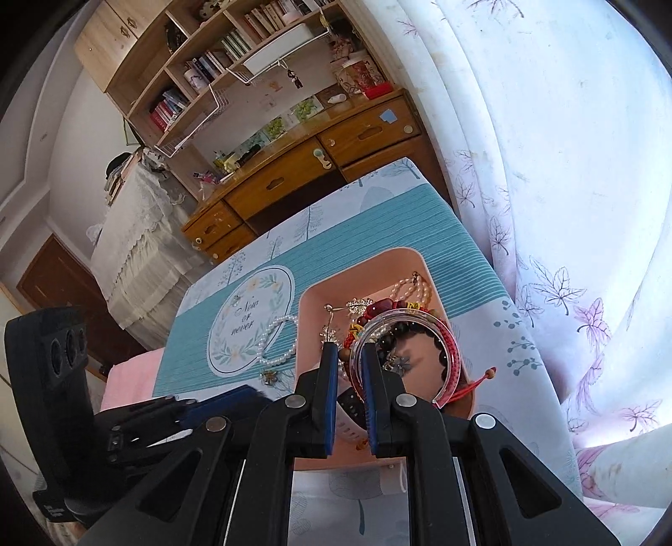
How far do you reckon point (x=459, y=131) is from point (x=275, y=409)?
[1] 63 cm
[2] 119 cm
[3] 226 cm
1
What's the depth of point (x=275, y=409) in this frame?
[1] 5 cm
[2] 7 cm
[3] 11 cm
2
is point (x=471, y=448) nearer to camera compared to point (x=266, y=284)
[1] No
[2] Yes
2
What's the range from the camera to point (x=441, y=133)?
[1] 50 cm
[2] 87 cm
1
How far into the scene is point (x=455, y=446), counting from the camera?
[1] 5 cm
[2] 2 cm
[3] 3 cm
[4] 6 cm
4
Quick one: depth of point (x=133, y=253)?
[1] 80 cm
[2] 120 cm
2
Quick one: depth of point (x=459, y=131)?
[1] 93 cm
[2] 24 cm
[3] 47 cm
3
